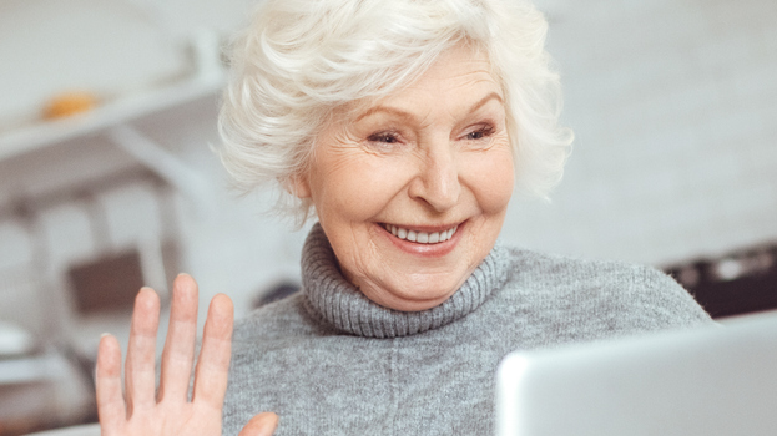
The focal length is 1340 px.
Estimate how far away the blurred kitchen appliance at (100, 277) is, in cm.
354.7
